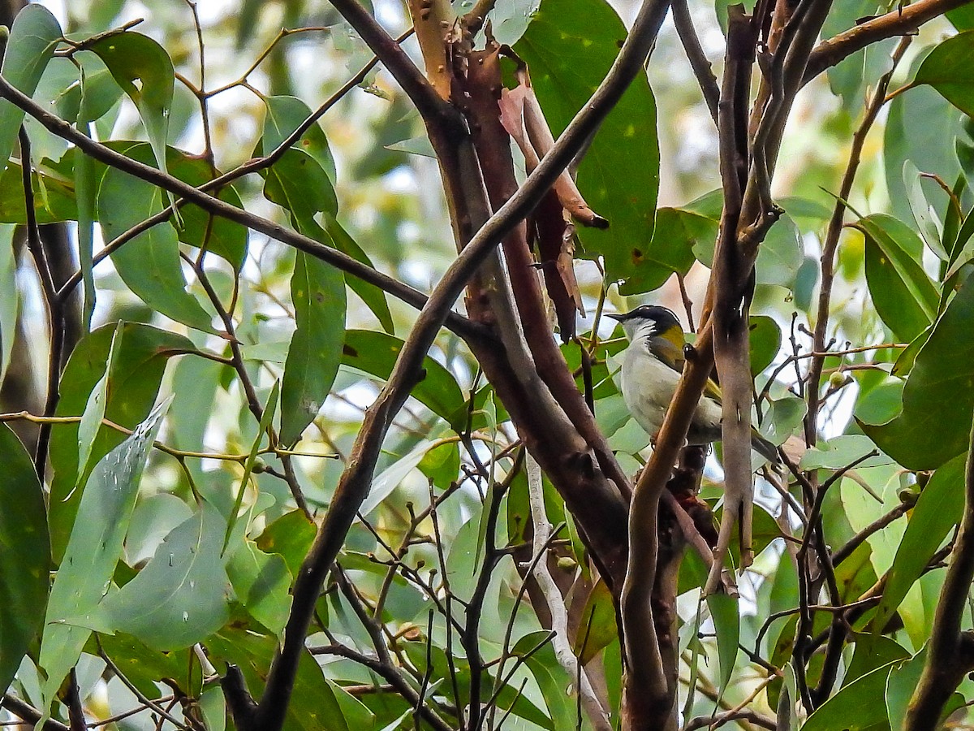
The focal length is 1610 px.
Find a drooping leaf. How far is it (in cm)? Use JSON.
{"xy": [93, 551], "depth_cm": 65.4}
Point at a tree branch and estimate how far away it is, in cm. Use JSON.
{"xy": [832, 250], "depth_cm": 91.6}
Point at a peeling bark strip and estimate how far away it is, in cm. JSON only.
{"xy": [552, 205], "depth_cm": 71.8}
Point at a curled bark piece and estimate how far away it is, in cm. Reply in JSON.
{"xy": [537, 145], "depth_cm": 78.5}
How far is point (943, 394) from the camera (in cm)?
63.4
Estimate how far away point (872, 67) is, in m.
0.90
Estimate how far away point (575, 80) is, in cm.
74.0
